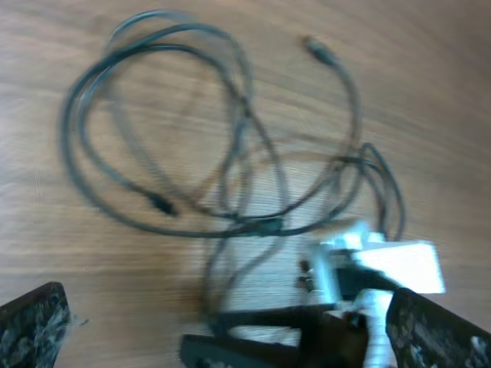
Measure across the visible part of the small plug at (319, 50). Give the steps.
Actual size: about 3.9 cm
Edge pixels: (304, 37), (334, 64)
Apparent size = sqrt((334 - 304)^2 + (64 - 37)^2) = 40 px
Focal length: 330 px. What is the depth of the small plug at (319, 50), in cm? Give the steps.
Distance from the camera = focal length * actual size / apparent size = 330 * 3.9 / 40 = 32.2 cm
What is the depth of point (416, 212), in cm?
37.6
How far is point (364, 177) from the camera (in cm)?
33.5
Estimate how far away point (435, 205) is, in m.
0.39
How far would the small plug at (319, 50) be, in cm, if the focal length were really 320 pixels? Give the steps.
Distance from the camera = focal length * actual size / apparent size = 320 * 3.9 / 40 = 31.2 cm
